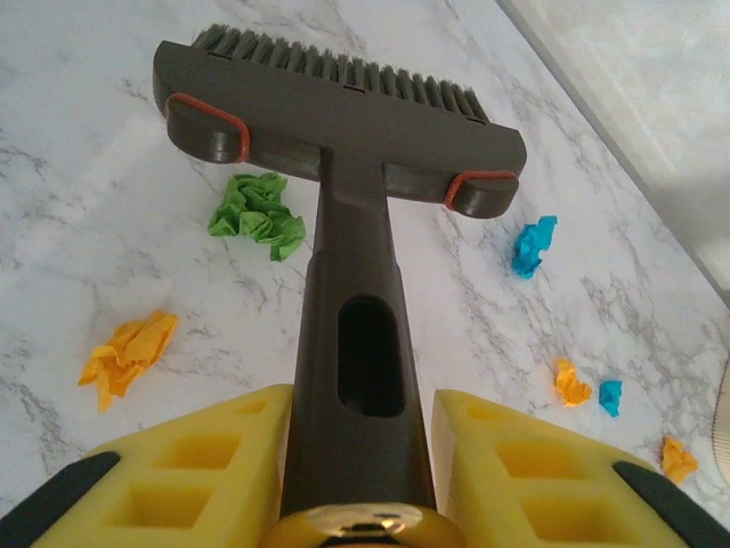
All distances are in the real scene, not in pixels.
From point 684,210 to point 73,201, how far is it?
0.64m

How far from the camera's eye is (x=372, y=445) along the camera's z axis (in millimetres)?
68

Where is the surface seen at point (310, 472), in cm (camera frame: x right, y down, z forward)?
(-0.8, 3.0, 6.6)

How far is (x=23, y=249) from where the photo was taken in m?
0.23

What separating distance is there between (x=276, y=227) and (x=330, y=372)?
0.20 meters

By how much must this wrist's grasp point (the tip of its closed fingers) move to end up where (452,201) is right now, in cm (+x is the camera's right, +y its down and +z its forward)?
(3.0, -5.4, 5.8)

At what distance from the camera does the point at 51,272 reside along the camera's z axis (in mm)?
235

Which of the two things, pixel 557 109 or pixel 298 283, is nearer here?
pixel 298 283

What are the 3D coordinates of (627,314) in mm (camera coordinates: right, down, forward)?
(298, 48, 499)

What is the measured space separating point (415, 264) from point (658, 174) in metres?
0.38

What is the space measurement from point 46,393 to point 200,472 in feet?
0.72

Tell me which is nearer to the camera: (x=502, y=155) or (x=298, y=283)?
(x=502, y=155)

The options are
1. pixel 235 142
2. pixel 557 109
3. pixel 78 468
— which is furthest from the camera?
pixel 557 109

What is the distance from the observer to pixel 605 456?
67 mm

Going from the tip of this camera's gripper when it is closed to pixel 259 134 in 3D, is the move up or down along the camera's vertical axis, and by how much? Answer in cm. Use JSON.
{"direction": "up", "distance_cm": 7.1}

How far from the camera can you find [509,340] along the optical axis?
0.40 meters

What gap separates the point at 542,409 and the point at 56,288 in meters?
0.39

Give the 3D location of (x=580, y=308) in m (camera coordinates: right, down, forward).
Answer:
(0.222, 0.038, 0.456)

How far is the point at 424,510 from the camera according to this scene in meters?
0.06

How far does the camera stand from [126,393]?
9.64 inches

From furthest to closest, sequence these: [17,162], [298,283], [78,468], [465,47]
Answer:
[465,47]
[298,283]
[17,162]
[78,468]

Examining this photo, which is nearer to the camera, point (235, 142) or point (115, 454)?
point (115, 454)

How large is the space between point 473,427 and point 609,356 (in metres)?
0.47

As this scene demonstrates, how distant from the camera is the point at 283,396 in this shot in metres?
0.09

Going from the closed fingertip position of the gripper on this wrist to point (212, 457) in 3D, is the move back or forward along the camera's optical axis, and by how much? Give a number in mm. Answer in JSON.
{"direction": "back", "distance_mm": 23}

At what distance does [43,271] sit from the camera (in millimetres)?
233

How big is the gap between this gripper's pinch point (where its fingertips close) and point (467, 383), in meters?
0.29
